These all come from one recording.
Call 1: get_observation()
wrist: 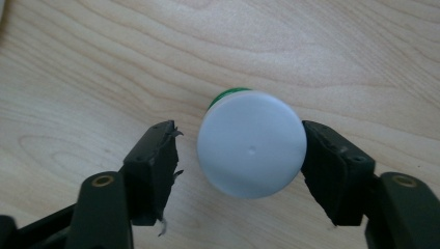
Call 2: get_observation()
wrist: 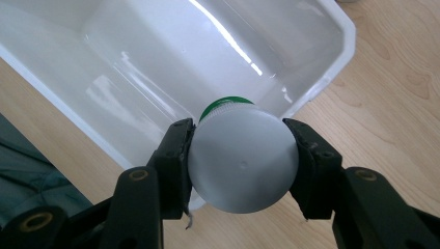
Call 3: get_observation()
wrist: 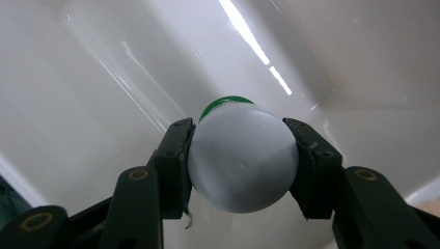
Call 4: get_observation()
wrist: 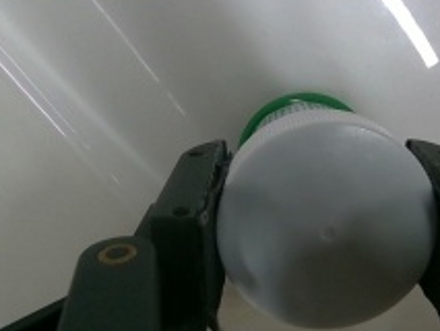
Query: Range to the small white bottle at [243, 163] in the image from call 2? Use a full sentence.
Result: The camera is separated from the small white bottle at [243, 163] in the image from call 2 by 84 millimeters.
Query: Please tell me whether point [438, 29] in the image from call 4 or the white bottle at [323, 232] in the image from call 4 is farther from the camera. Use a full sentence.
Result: Ranking point [438, 29] in the image from call 4 and the white bottle at [323, 232] in the image from call 4 by depth, the farther comes out as point [438, 29] in the image from call 4.
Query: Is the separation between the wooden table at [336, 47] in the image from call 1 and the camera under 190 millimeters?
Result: Yes
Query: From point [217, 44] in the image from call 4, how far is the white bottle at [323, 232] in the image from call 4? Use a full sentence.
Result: The estimated distance from the white bottle at [323, 232] in the image from call 4 to point [217, 44] in the image from call 4 is 72 millimeters.
